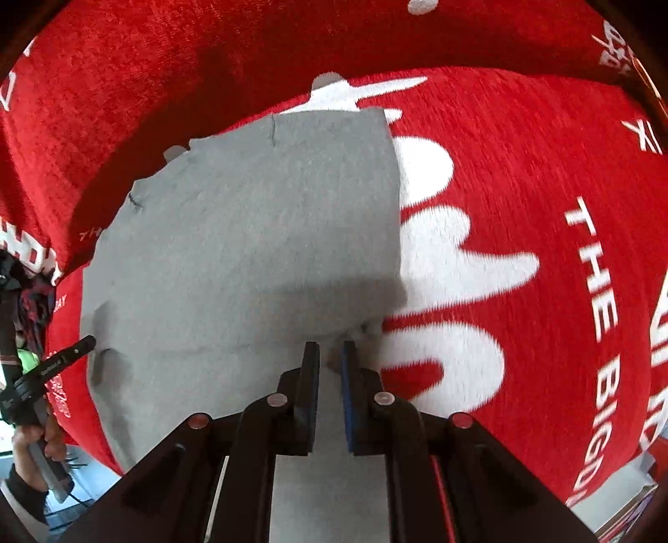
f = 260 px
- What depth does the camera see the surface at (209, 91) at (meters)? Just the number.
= 0.177
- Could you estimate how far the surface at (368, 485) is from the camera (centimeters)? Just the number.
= 12.1
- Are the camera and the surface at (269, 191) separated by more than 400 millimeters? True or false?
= False
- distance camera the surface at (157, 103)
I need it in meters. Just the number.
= 0.164
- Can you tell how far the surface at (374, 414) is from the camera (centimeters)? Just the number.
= 7.6
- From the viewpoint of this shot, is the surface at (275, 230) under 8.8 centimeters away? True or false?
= False
